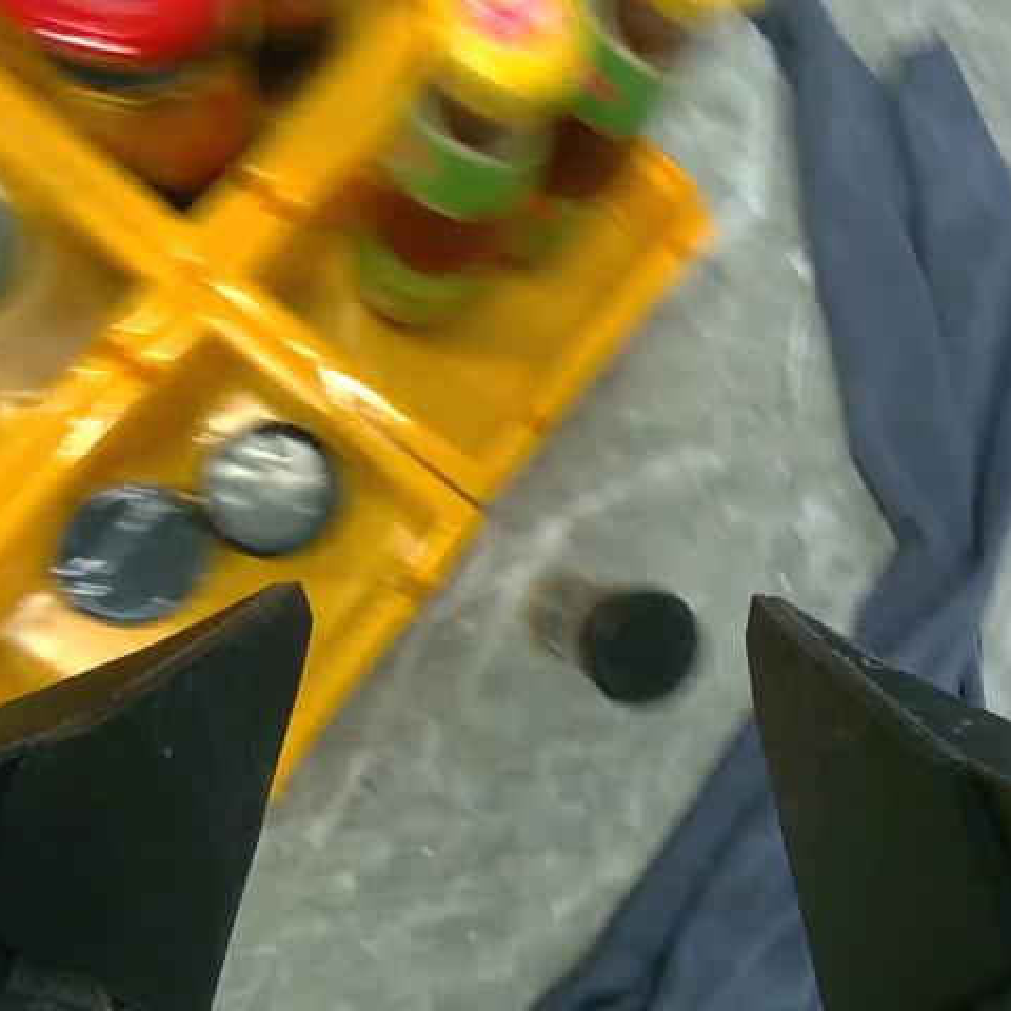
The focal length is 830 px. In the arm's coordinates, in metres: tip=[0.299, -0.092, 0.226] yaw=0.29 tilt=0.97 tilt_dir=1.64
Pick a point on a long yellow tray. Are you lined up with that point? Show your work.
Long yellow tray: at (236, 325)
Spot straight below the gripper: (421, 583)
Error right in the picture ≈ -0.062 m
Error up in the picture ≈ 0.083 m
Picture right, in the arm's axes = (cos(yaw), sin(yaw)) = (cos(0.29), sin(0.29)) = (0.958, 0.286)
Picture up, in the arm's axes = (-sin(yaw), cos(yaw)) = (-0.286, 0.958)
Move = error right × picture right + error up × picture up = -0.062 × (0.958, 0.286) + 0.083 × (-0.286, 0.958) = (-0.083, 0.062) m
New position = tip + move = (0.299, -0.092) + (-0.083, 0.062) = (0.216, -0.030) m
Length of the move = √((-0.083)² + 0.062²) = 0.104 m
Lined up (within 0.02 m)? 0.104 ≥ 0.02, so no
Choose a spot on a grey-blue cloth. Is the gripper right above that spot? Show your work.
Grey-blue cloth: at (921, 230)
Spot straight below the gripper: (421, 583)
Error right in the picture ≈ 0.259 m
Error up in the picture ≈ 0.178 m
Picture right, in the arm's axes = (cos(yaw), sin(yaw)) = (cos(0.29), sin(0.29)) = (0.958, 0.286)
Picture up, in the arm's axes = (-sin(yaw), cos(yaw)) = (-0.286, 0.958)
Move = error right × picture right + error up × picture up = 0.259 × (0.958, 0.286) + 0.178 × (-0.286, 0.958) = (0.197, 0.245) m
New position = tip + move = (0.299, -0.092) + (0.197, 0.245) = (0.496, 0.153) m
Length of the move = √(0.197² + 0.245²) = 0.314 m
Lined up (within 0.02 m)? 0.314 ≥ 0.02, so no
